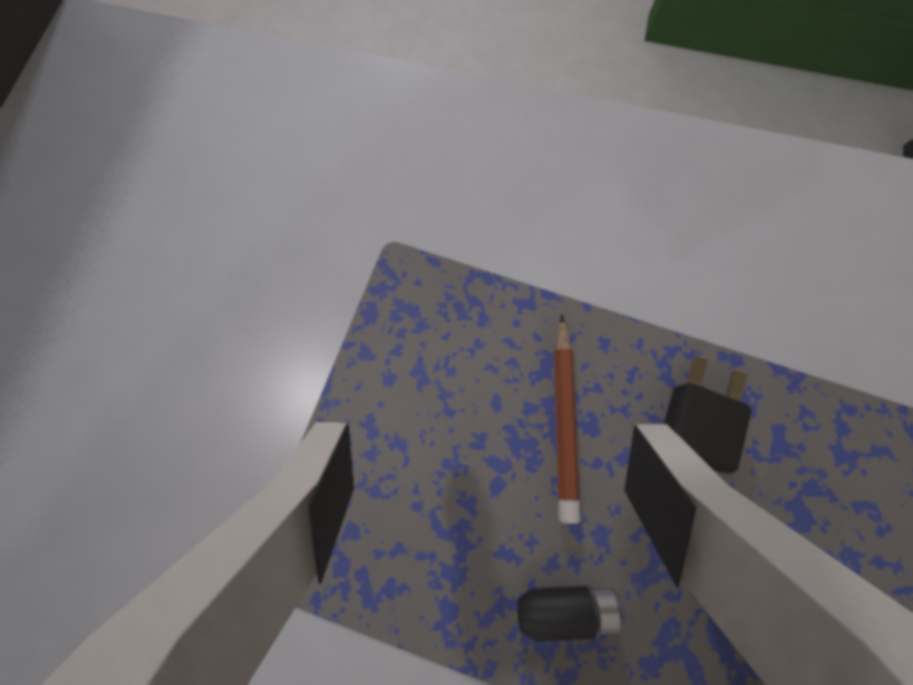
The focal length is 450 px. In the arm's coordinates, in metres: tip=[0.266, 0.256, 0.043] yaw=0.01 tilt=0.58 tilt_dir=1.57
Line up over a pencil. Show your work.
Pencil: at (565, 428)
Spot straight below the gripper: (475, 456)
Error right in the image ≈ 0.047 m
Error up in the image ≈ 0.015 m
Image right, in the arm's axes = (cos(yaw), sin(yaw)) = (cos(0.01), sin(0.01)) = (1.000, 0.010)
Image up, in the arm's axes = (-sin(yaw), cos(yaw)) = (-0.010, 1.000)
Move = error right × image right + error up × image up = 0.047 × (1.000, 0.010) + 0.015 × (-0.010, 1.000) = (0.047, 0.015) m
Goal = tip + move = (0.266, 0.256) + (0.047, 0.015) = (0.313, 0.271) m
Distance to move = √(0.047² + 0.015²) = 0.049 m
Lined up before the move (within 0.02 m)? 0.049 ≥ 0.02, so no
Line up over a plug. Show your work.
Plug: at (568, 614)
Spot straight below the gripper: (475, 456)
Error right in the image ≈ 0.041 m
Error up in the image ≈ -0.070 m
Image right, in the arm's axes = (cos(yaw), sin(yaw)) = (cos(0.01), sin(0.01)) = (1.000, 0.010)
Image up, in the arm's axes = (-sin(yaw), cos(yaw)) = (-0.010, 1.000)
Move = error right × image right + error up × image up = 0.041 × (1.000, 0.010) + (-0.070) × (-0.010, 1.000) = (0.042, -0.070) m
Goal = tip + move = (0.266, 0.256) + (0.042, -0.070) = (0.308, 0.186) m
Distance to move = √(0.042² + (-0.070)²) = 0.082 m
Lined up before the move (within 0.02 m)? 0.082 ≥ 0.02, so no
